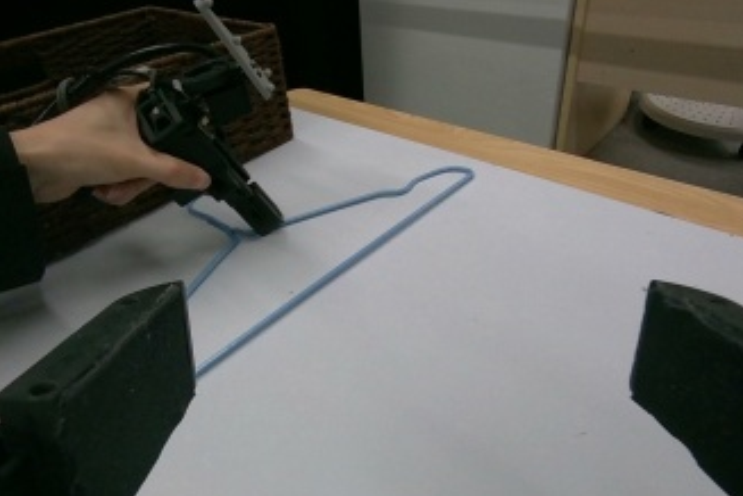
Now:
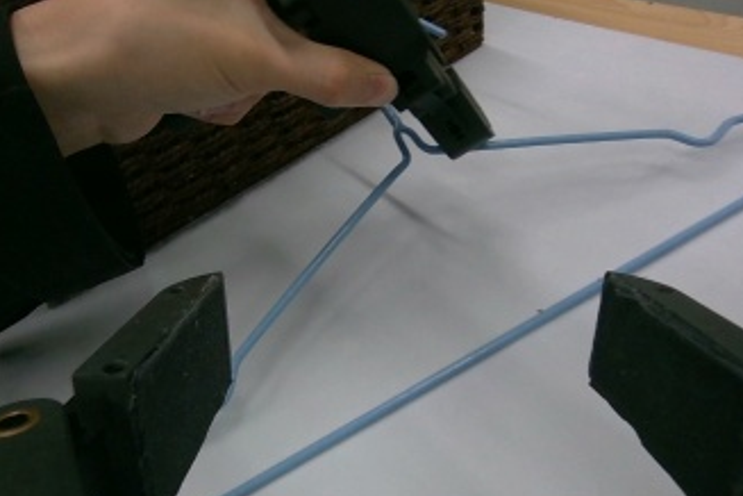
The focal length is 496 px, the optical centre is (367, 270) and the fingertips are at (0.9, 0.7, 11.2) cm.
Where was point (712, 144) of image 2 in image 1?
[406, 193]
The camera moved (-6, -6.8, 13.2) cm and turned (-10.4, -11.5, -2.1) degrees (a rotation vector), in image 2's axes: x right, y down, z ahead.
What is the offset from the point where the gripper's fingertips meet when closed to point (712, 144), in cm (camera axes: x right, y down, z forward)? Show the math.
In image 1: (406, 193)
Lens distortion: small
Without the rotation = (406, 193) rotated by (10.4, 11.5, 2.1) degrees = (519, 95)
Parallax in x = 519 - 712 = -193 px
Pixels from centre = 519 - 367 = 152 px
Depth = (focal length · move right - pixels from centre · move ahead) / parallax = (496 · (-6) - 152 · 13.2) / (-193) = (-2976 - 2006.4) / (-193) = -4982.4 / (-193) = 25.8 cm
Right of the camera ≈ 18.1 cm
Down from the camera ≈ -6.6 cm
Offset = (right, down, depth) - fingertips = (18.1, -6.6, 25.8) - (0.9, 0.7, 11.2) = (17.2, -7.3, 14.6) cm
If I closed now, would that point be between the fingertips? no
